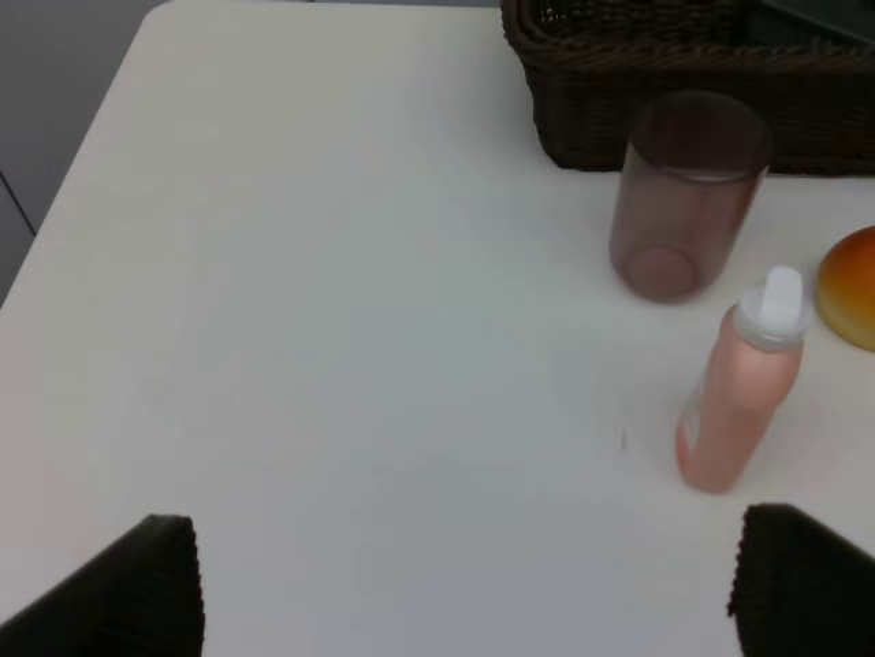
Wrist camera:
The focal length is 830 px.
The cup at (700, 149): how wide? [inches]
2.5 inches.

What's the camera's distance to the cup at (700, 149)? [inches]
15.7 inches.

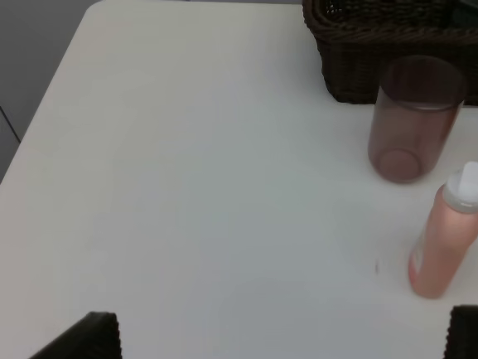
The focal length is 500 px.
What's the camera's distance to the cup at (422, 89)? [inches]
15.7 inches.

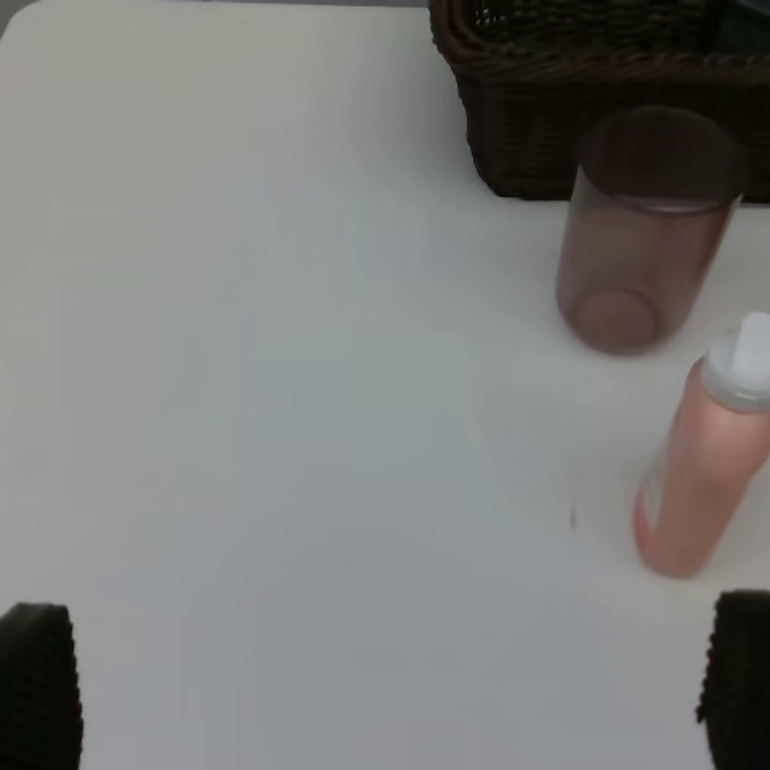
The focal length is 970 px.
What's the camera's distance to the pink bottle at (725, 429)? [inches]
13.0 inches.

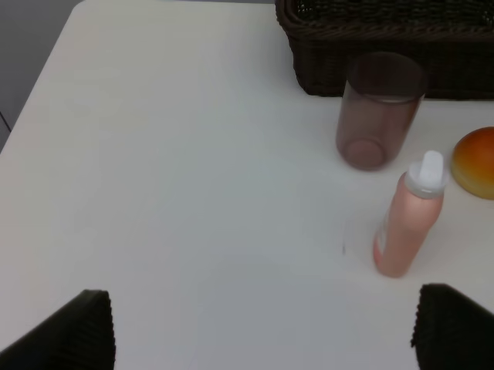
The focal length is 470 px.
What's the camera's distance to the pink bottle at (415, 207)? [inches]
13.1 inches.

